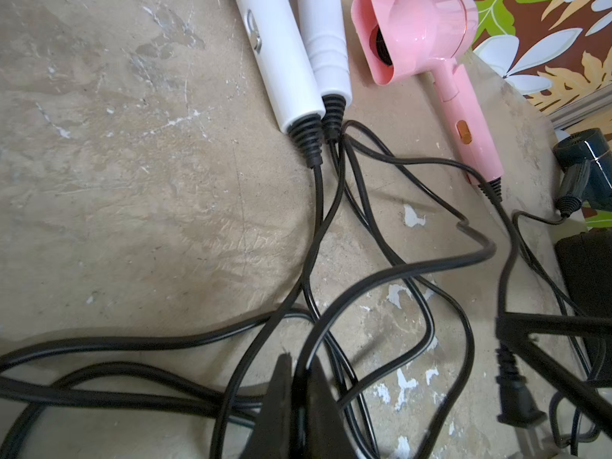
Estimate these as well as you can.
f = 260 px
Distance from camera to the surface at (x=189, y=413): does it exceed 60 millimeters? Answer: yes
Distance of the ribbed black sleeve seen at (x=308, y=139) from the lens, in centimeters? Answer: about 16.7 centimeters
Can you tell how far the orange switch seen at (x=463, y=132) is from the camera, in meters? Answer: about 0.288 meters
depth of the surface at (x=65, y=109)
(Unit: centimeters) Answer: about 12.0 centimeters
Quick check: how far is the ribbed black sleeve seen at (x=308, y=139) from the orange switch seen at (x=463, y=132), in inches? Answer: about 8.5 inches
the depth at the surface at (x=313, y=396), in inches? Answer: about 2.9 inches
